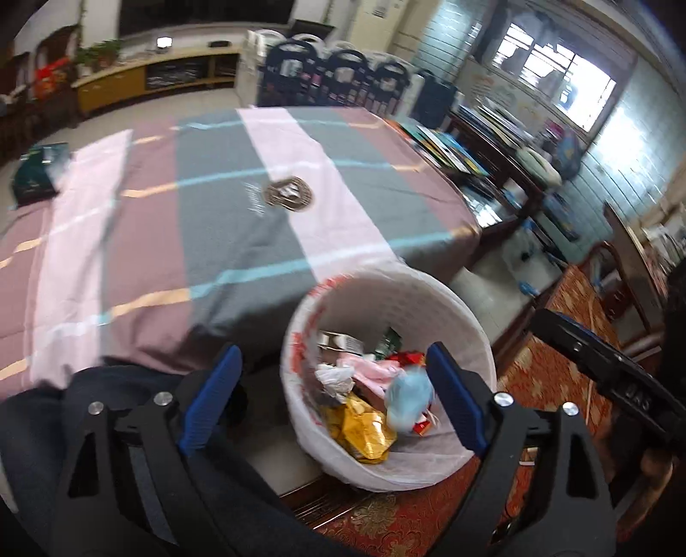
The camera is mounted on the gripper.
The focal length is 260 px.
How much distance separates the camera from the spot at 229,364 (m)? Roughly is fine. Around 0.10 metres.
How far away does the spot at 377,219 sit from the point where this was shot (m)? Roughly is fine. Somewhere near 0.42 metres.
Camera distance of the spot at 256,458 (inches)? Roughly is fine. Looks like 19 inches.
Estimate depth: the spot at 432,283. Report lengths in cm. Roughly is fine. It's about 35 centimetres away.
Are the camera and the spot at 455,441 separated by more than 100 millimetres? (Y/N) Y.
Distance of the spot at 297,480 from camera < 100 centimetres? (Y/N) Y.
